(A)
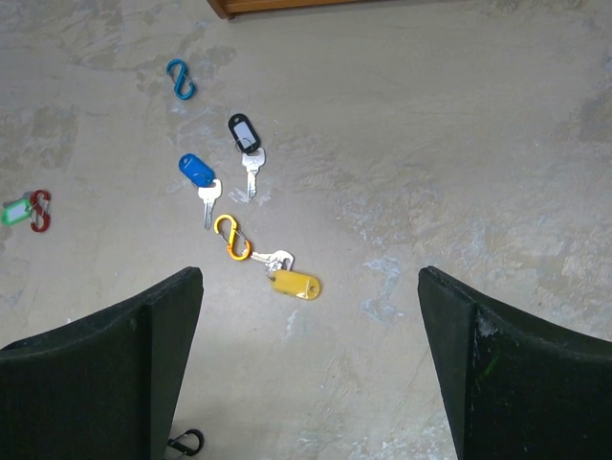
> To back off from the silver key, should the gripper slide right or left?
right
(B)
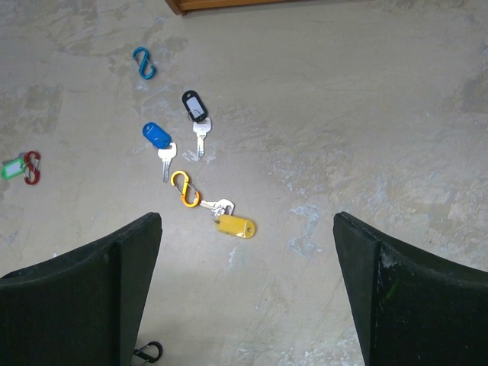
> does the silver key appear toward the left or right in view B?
left
